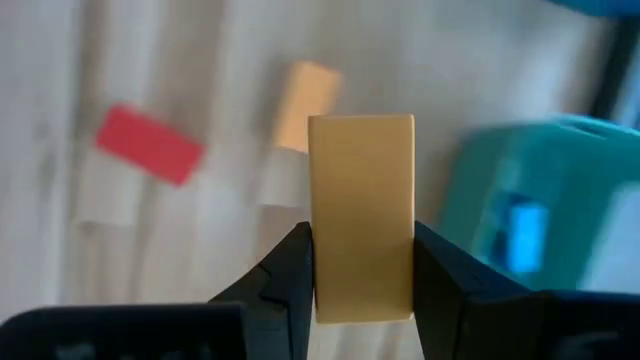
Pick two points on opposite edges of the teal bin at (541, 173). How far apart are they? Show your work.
True size ~ 13.3 cm
Edge pixels: (463, 142), (604, 221)
Size in pixels = sqrt((604 - 463)**2 + (221 - 142)**2) = 162 px
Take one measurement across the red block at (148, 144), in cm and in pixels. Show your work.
True size ~ 3.2 cm
Edge pixels: (139, 165), (159, 124)
Size in pixels = sqrt((159 - 139)**2 + (165 - 124)**2) = 46 px
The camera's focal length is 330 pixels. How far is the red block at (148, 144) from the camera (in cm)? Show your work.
Distance from the camera = focal length * true size / size in pixels = 330 * 3.2 / 46 = 23.0 cm
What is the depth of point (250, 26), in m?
0.22
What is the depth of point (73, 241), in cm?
22.8
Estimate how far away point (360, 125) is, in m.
0.09
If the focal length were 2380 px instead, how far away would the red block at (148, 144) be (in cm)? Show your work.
Distance from the camera = focal length * true size / size in pixels = 2380 * 3.2 / 46 = 165.6 cm
